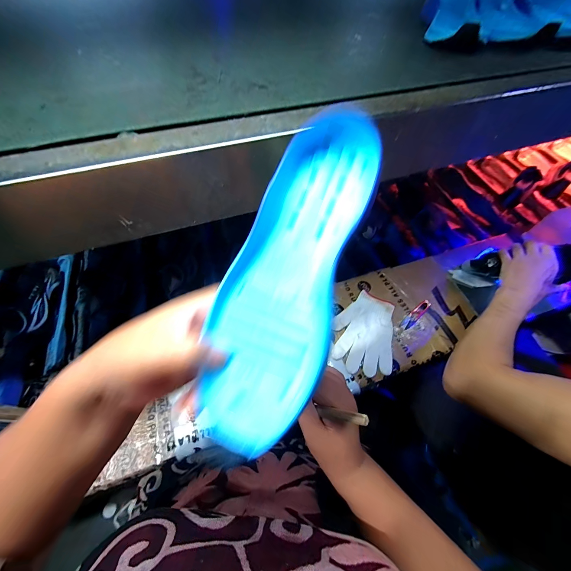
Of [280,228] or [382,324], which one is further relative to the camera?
[382,324]

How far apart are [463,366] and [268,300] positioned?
42.5 cm

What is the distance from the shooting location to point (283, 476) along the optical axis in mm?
332

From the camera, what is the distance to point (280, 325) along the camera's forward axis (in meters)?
0.188

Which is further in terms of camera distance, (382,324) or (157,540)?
(382,324)

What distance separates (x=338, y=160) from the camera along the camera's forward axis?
0.646ft

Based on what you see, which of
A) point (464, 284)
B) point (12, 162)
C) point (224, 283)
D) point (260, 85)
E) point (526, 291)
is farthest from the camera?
point (464, 284)

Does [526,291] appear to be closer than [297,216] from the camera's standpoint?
No

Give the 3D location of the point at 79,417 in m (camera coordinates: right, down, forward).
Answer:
(-0.149, 0.096, 0.187)

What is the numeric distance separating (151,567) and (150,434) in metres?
0.341

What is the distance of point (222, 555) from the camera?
200mm

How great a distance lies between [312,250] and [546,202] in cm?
132.5

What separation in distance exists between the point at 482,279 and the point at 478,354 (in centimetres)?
33.7

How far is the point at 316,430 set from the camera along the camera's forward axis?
29.2cm

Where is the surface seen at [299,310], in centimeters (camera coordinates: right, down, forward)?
(1.0, 1.8, 18.7)

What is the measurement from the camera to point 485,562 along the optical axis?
1.855 ft

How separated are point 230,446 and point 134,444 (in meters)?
0.442

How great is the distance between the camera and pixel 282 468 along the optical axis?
1.129 feet

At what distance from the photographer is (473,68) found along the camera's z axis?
0.377m

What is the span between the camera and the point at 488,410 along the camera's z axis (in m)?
0.397

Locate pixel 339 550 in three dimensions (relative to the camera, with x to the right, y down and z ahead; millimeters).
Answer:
(46, 229, 224)

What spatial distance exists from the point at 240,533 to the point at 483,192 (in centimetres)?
126.2

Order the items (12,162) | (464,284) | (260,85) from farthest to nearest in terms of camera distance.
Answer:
(464,284) > (260,85) > (12,162)
